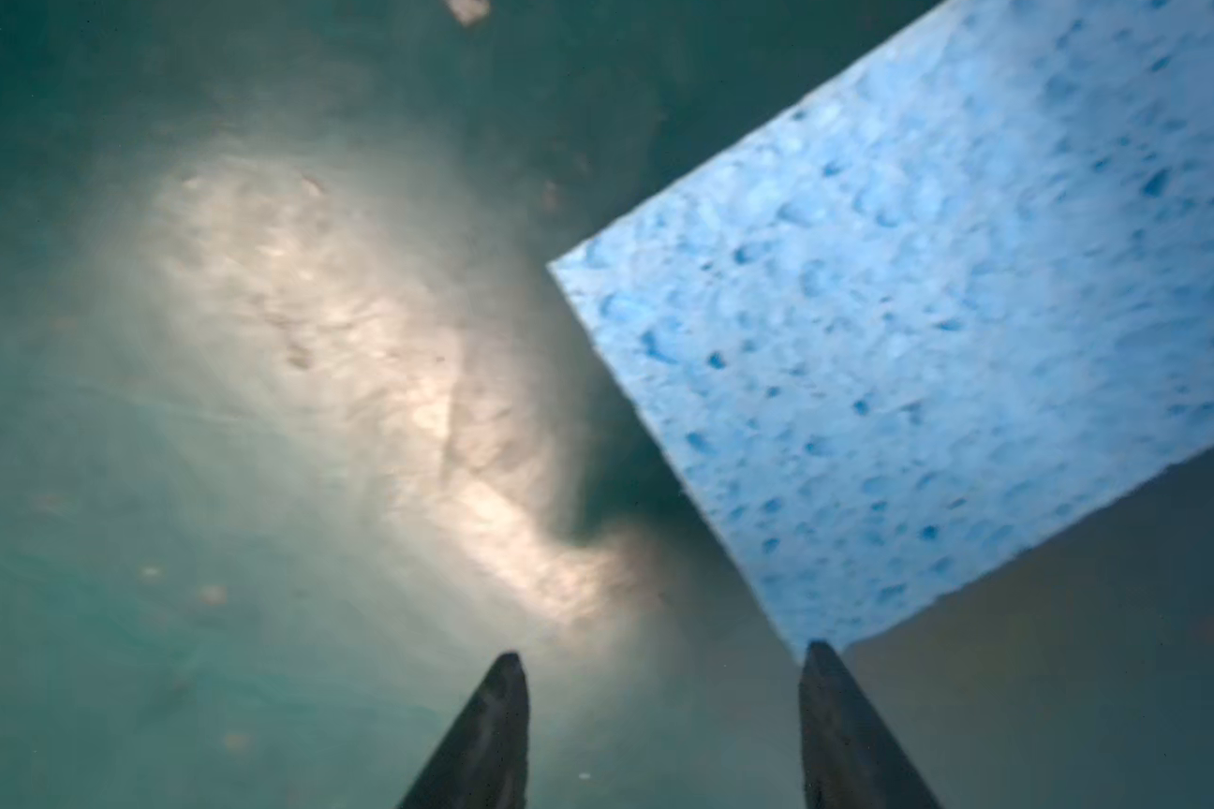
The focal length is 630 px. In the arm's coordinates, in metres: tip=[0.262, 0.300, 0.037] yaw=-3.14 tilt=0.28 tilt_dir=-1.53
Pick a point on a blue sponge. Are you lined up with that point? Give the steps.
Blue sponge: at (1148, 190)
Where the gripper would land: (643, 580)
Gap right in the picture ~ 0.076 m
Gap up in the picture ~ 0.067 m
Picture right, in the arm's axes = (cos(yaw), sin(yaw)) = (cos(-3.14), sin(-3.14)) = (-1.000, -0.002)
Picture up, in the arm's axes = (-sin(yaw), cos(yaw)) = (0.002, -1.000)
Move = gap right * picture right + gap up * picture up = 0.076 * (-1.000, -0.002) + 0.067 * (0.002, -1.000) = (-0.076, -0.067) m
New position = tip + move = (0.262, 0.300) + (-0.076, -0.067) = (0.186, 0.233) m
Distance to move = sqrt((-0.076)**2 + (-0.067)**2) = 0.101 m
Lined up (within 0.02 m)? 0.101 >= 0.02, so no
